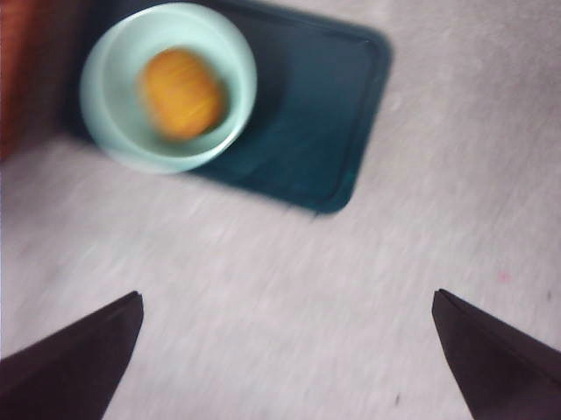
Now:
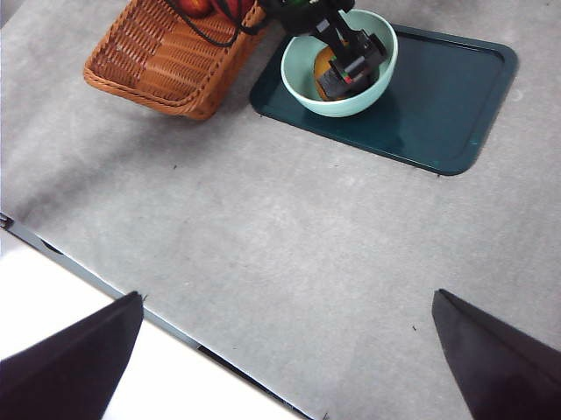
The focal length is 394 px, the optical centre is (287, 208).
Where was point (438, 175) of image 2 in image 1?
[316, 214]
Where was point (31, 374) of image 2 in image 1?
on the gripper
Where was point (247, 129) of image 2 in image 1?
[70, 166]
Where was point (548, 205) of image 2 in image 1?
[429, 241]
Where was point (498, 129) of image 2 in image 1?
[376, 149]
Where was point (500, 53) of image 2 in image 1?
[372, 42]
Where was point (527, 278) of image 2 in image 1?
[411, 326]
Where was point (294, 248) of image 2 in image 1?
[165, 324]
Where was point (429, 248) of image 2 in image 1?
[314, 305]
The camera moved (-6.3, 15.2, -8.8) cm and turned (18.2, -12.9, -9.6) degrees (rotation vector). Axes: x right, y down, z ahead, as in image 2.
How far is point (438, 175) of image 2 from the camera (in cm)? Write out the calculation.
In image 1: (316, 214)
Lens distortion: small
Without the rotation = (316, 214) rotated by (-18.2, 12.9, 9.6) degrees = (400, 361)
Shift in y = 361 - 175 = 186 px
Pixels from centre = 361 - 208 = 153 px
Depth = (focal length * move down - pixels from centre * move ahead) / shift = (394 * 15.2 - 153 * (-8.8)) / 186 = (5988.8 - (-1346.4)) / 186 = 7335.2 / 186 = 39.4 cm
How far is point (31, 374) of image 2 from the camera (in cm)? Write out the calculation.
In image 1: it moves with the camera, so can't triangulate
Estimated depth ≈ 7.7 cm
